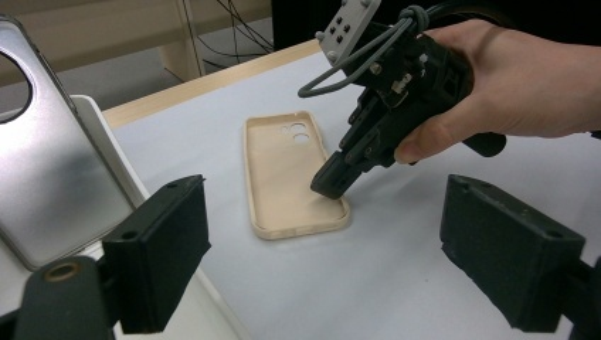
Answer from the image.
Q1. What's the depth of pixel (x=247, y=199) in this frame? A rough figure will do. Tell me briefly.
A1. Pixel (x=247, y=199) sits 0.28 meters from the camera.

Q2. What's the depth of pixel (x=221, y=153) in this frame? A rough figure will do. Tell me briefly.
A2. Pixel (x=221, y=153) sits 0.33 meters from the camera.

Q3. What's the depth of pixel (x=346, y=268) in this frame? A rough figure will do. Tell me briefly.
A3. Pixel (x=346, y=268) sits 0.23 meters from the camera.

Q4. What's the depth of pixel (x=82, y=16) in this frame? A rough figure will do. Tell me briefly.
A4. Pixel (x=82, y=16) sits 1.29 meters from the camera.

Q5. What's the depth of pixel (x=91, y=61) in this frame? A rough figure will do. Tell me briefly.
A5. Pixel (x=91, y=61) sits 1.41 meters from the camera.

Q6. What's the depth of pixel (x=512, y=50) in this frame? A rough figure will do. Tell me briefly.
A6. Pixel (x=512, y=50) sits 0.18 meters from the camera.

